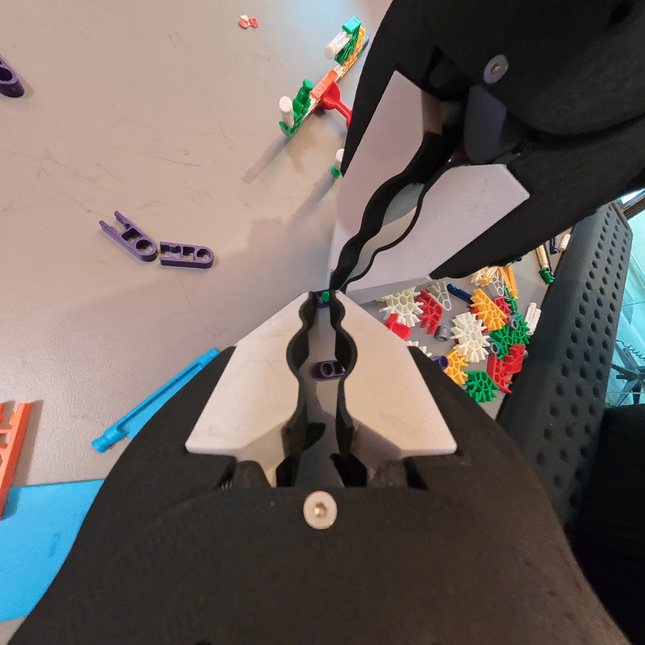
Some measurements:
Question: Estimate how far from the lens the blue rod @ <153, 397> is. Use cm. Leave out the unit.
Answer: 11

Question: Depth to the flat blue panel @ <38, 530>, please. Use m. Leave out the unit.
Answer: 0.09

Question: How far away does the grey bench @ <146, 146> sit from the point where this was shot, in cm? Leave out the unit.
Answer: 14

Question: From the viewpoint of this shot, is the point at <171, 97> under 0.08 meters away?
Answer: no

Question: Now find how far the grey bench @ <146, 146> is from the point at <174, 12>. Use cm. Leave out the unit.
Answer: 10

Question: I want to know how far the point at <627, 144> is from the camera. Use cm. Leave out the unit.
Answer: 7

